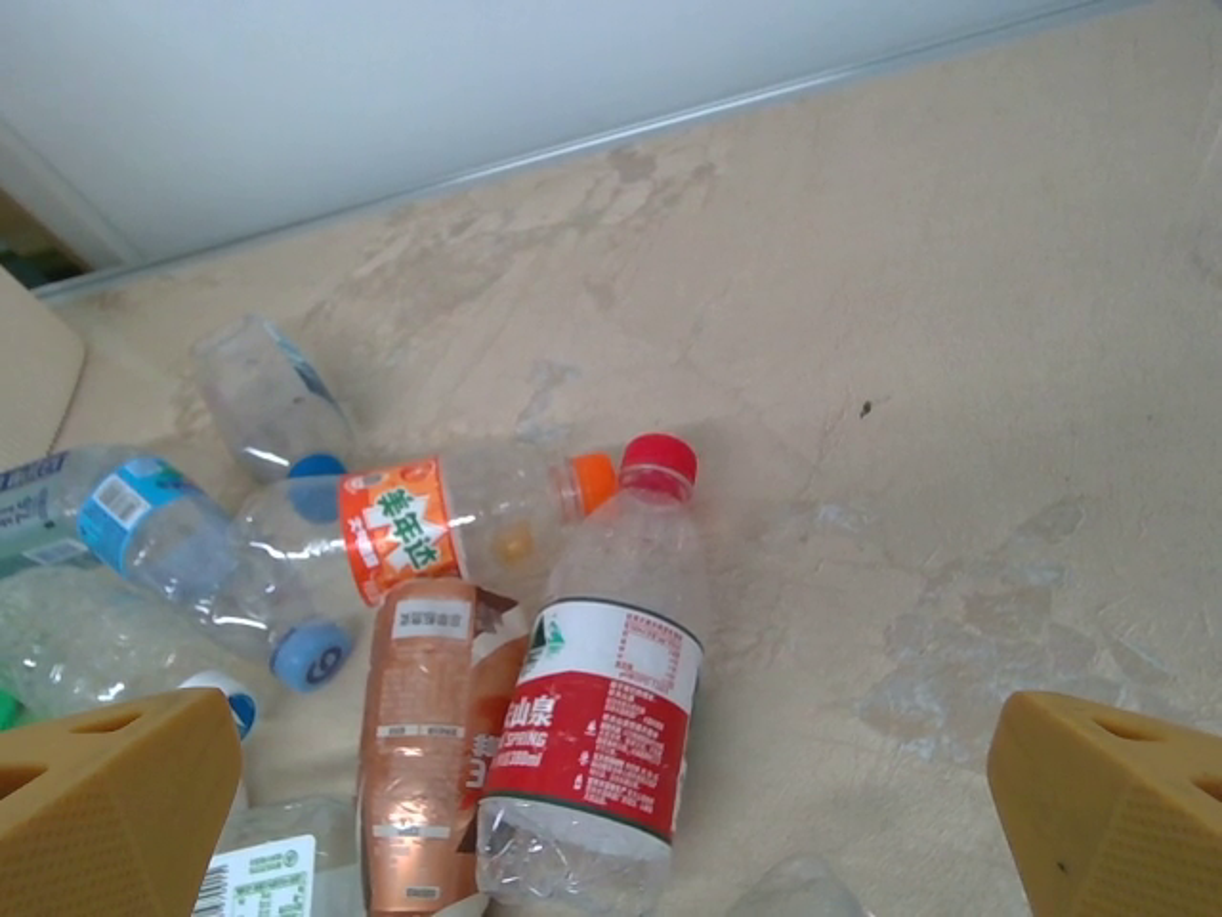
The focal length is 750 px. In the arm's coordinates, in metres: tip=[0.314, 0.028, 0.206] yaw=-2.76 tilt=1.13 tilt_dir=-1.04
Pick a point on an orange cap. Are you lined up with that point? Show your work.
Orange cap: pixel (596, 476)
Where the gripper would land if it went straight down: (769, 879)
Offset right in the picture ~ -0.057 m
Offset up in the picture ~ 0.155 m
Picture right, in the arm's axes = (cos(yaw), sin(yaw)) = (cos(-2.76), sin(-2.76)) = (-0.928, -0.372)
Picture up, in the arm's axes = (-sin(yaw), cos(yaw)) = (0.372, -0.928)
Move = offset right * picture right + offset up * picture up = -0.057 * (-0.928, -0.372) + 0.155 * (0.372, -0.928) = (0.111, -0.123) m
Goal = tip + move = (0.314, 0.028) + (0.111, -0.123) = (0.425, -0.095) m
Distance to move = sqrt(0.111**2 + (-0.123)**2) = 0.166 m
Lined up (within 0.02 m)? 0.166 >= 0.02, so no
